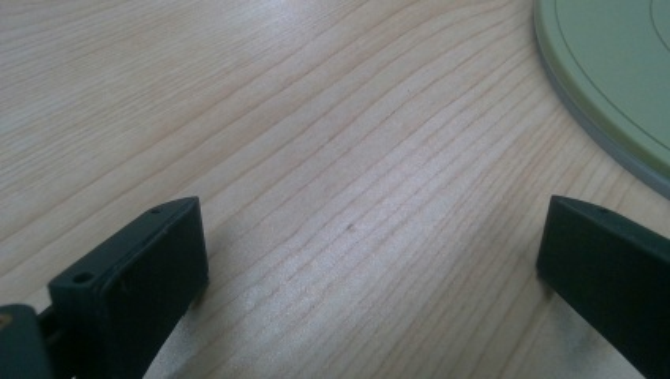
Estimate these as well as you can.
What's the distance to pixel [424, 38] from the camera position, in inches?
5.4

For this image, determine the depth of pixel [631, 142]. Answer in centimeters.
10.5

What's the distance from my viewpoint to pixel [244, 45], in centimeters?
13.5

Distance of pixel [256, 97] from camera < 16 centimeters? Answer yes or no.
yes

